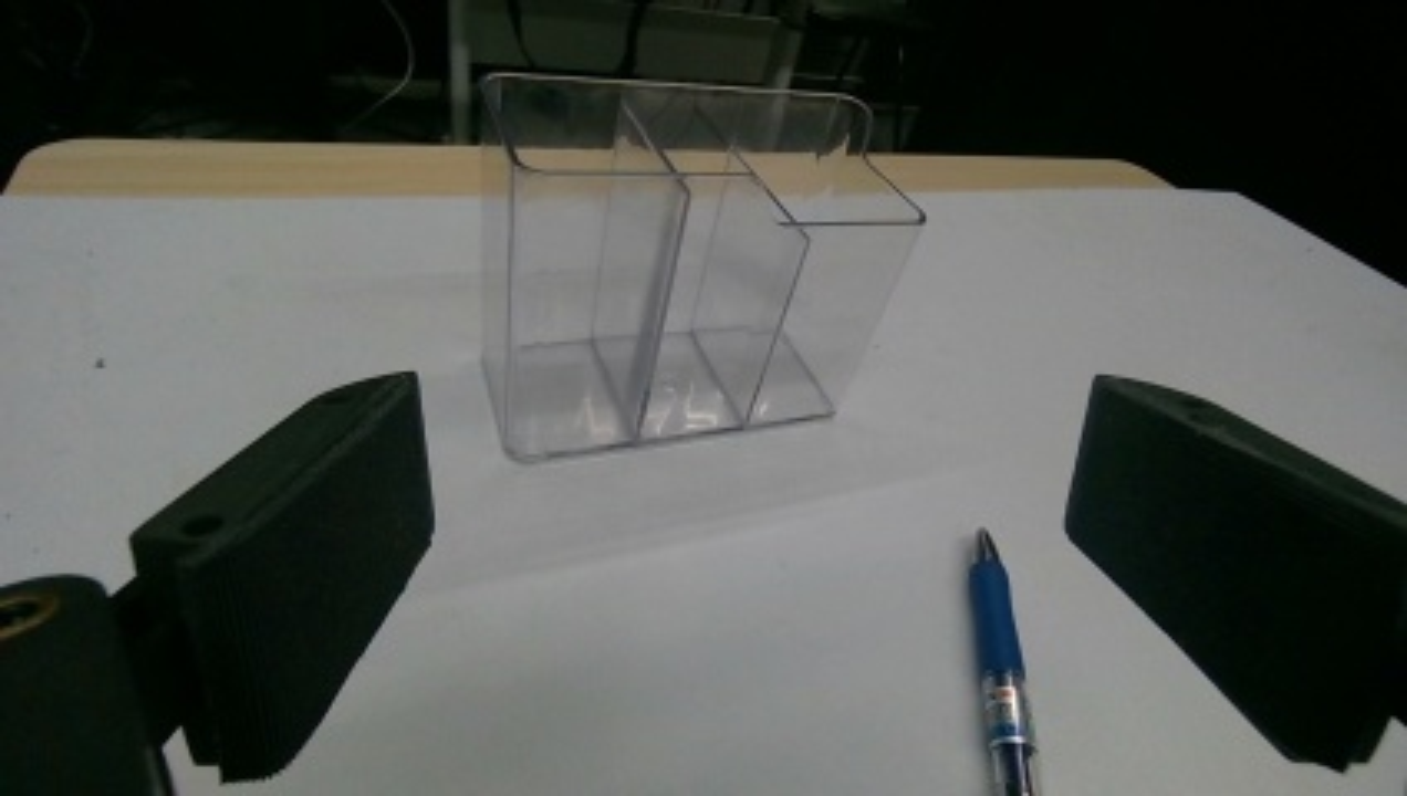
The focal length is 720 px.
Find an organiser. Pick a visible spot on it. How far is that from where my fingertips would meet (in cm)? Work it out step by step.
Where the fingertips would meet: at (765, 446), depth ~ 11.4 cm
Organiser: at (701, 230), depth ~ 19.3 cm
Ahead = object depth - fingertip depth = 19.3 - 11.4 = 7.9 cm
Right of the fingertips ~ -1.0 cm
Down from the fingertips ~ -5.2 cm
Straight-line distance = sqrt(ahead**2 + right**2 + down**2) = sqrt(7.9**2 + (-1.0)**2 + (-5.2)**2) = 9.5 cm
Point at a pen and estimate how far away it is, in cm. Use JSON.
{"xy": [1000, 645], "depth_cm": 20.5}
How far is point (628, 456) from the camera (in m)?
0.25
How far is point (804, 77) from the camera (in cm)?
226.8
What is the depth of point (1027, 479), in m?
0.28
